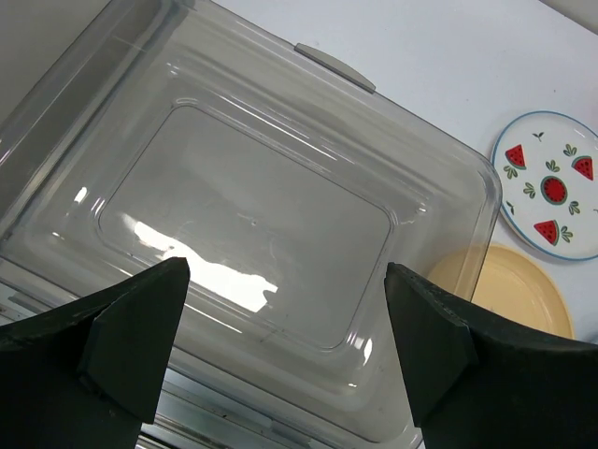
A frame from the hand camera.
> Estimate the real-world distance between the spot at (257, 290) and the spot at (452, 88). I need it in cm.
Somewhere around 37.8 cm.
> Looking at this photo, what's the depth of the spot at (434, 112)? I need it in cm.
48.3 cm from the camera.
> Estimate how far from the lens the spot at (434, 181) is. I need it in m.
That's 0.454 m.
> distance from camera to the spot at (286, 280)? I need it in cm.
It's 39.5 cm away.
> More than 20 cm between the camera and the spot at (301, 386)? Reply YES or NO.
YES
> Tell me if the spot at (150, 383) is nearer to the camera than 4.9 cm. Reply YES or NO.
NO
